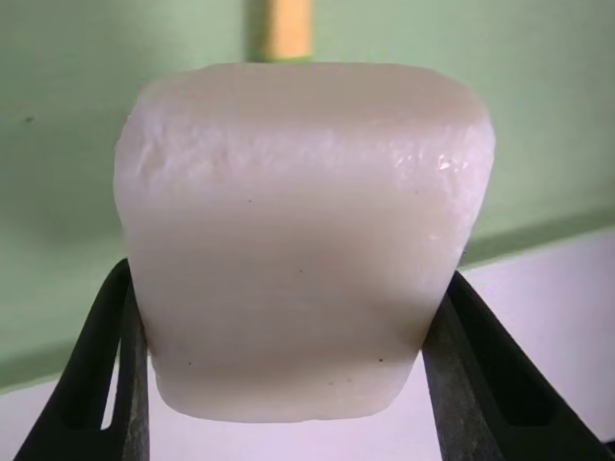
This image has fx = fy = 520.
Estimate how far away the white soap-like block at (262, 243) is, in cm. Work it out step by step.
Real size ≈ 5.8 cm
Endpoints: (124, 243), (466, 243)
Apparent size = 466 − 124 = 342 px
Depth = focal length × real size / apparent size = 520 × 5.8 / 342 = 8.8 cm
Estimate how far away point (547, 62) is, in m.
0.21
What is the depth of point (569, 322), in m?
0.28
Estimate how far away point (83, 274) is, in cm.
18.7
